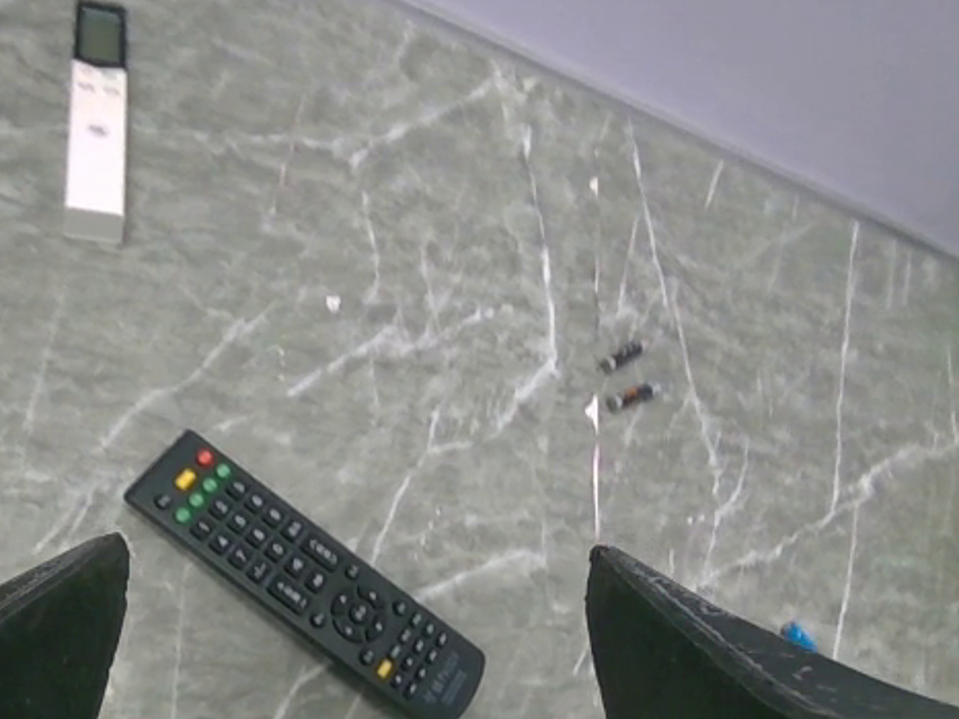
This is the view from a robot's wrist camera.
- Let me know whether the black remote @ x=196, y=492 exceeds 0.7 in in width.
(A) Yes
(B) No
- (A) Yes
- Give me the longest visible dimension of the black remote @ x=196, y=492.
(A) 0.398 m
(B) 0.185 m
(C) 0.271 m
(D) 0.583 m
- (B) 0.185 m
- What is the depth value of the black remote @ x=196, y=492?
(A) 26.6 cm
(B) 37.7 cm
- (B) 37.7 cm
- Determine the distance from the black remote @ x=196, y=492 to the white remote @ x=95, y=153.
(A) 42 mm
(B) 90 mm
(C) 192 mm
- (C) 192 mm
